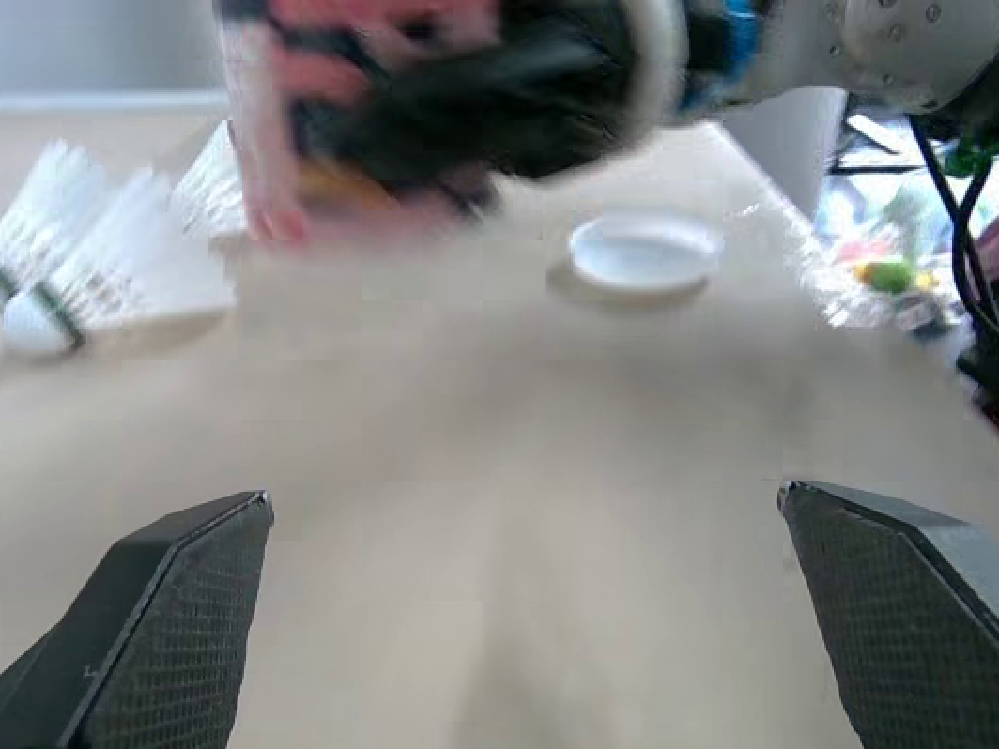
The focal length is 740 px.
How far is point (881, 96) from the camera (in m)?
0.261
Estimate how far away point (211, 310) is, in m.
0.310
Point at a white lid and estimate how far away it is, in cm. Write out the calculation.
Position in the image: (643, 248)
Edge pixels: (571, 252), (722, 252)
Size in the image = 722 - 571 = 151 px
Physical size ~ 7.2 cm
Distance = focal length * physical size / size in the image = 740 * 7.2 / 151 = 35.3 cm
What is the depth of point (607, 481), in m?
0.211
